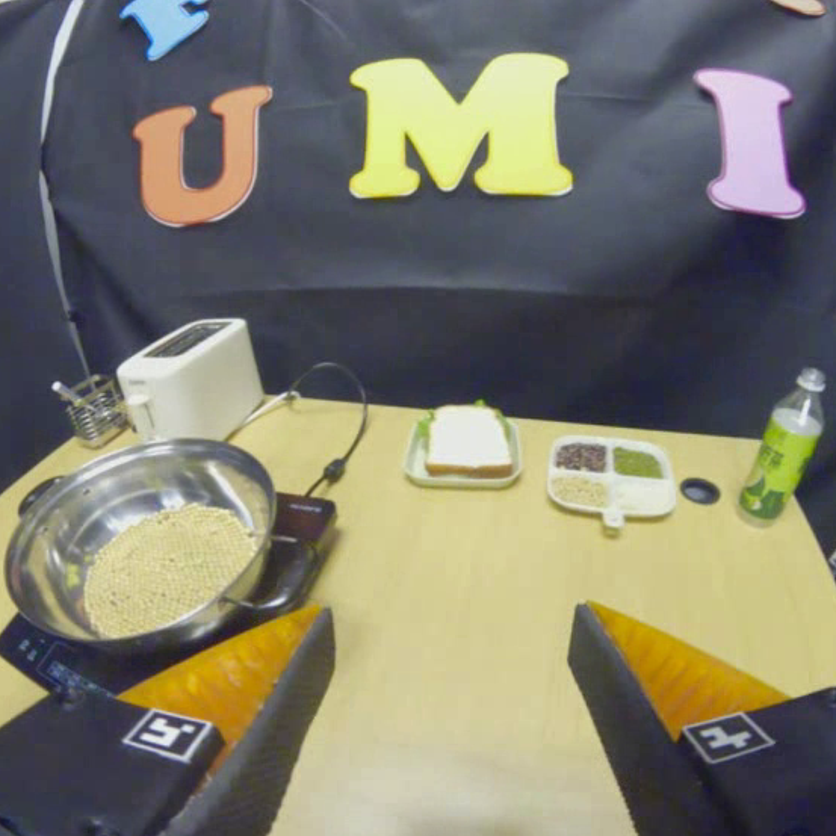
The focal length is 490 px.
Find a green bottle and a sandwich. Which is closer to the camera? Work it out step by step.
Green bottle: at (791, 434), depth ≈ 43.0 cm
Sandwich: at (469, 452), depth ≈ 61.2 cm
Depths: 43.0 < 61.2
Closer to the camera: green bottle
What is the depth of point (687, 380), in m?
0.77
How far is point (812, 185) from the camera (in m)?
0.54
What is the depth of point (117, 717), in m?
0.06
